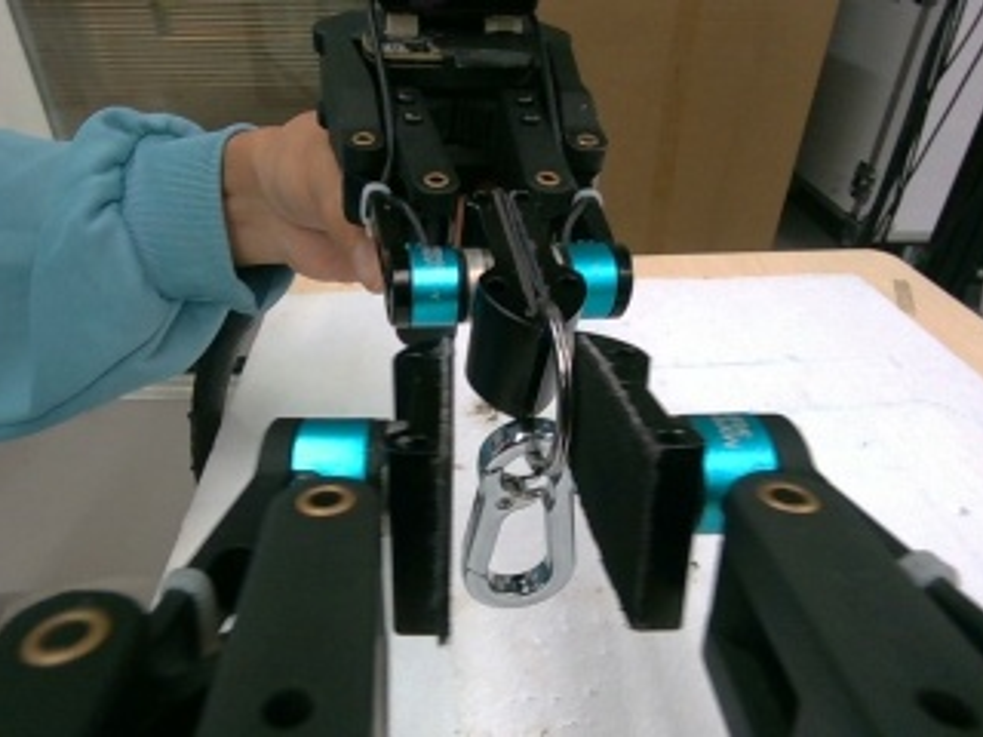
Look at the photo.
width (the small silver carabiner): 1.9 centimetres.
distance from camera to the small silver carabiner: 11.8 centimetres.
